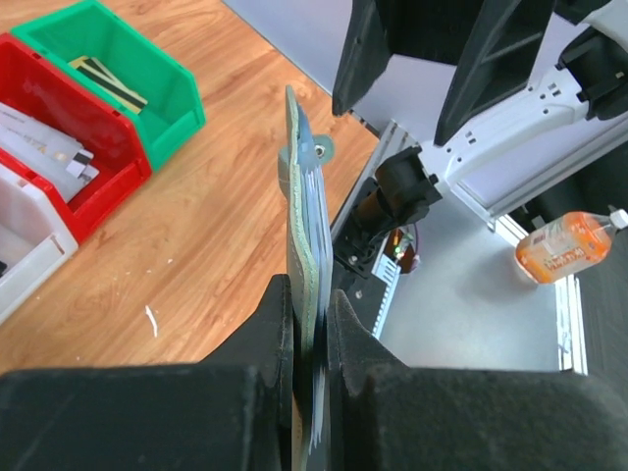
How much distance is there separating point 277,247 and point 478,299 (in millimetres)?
396

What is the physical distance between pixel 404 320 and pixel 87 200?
43.9cm

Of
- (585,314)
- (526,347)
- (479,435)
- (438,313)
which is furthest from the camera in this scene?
(585,314)

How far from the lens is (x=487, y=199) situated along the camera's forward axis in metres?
0.903

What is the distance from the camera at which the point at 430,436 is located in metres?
0.031

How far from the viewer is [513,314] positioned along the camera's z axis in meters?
0.779

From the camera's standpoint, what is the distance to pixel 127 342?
1.321 ft

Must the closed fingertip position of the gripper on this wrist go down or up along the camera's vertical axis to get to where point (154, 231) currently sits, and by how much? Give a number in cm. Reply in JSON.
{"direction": "up", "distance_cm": 2.5}

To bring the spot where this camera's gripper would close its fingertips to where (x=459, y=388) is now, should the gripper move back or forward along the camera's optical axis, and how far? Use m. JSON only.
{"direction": "back", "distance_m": 0.116}

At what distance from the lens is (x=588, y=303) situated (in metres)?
2.847

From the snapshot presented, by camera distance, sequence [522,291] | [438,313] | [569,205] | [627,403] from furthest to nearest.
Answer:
[627,403] > [569,205] > [522,291] > [438,313]

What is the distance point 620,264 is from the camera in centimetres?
351.1

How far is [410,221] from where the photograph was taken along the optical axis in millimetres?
586

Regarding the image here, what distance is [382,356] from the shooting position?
0.084 metres

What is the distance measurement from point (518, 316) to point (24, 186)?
78.4 centimetres

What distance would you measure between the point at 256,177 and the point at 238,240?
0.113 meters

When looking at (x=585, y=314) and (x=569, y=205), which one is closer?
(x=569, y=205)

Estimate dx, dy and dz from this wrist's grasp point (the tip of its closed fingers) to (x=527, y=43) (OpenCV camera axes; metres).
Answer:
(0.096, -0.106, 0.040)

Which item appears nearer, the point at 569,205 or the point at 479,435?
the point at 479,435

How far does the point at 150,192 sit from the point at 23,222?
0.473ft

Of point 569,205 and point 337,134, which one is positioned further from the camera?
point 569,205

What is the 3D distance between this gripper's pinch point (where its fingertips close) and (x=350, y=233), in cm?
48.8

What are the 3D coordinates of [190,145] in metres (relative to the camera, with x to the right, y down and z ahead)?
(-0.163, -0.119, 0.563)

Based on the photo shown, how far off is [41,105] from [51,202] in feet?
0.505

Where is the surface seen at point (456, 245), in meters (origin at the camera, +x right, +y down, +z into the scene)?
(0.267, 0.019, 0.790)

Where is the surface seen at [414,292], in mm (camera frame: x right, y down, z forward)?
(157, 90, 659)

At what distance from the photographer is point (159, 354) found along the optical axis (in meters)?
0.413
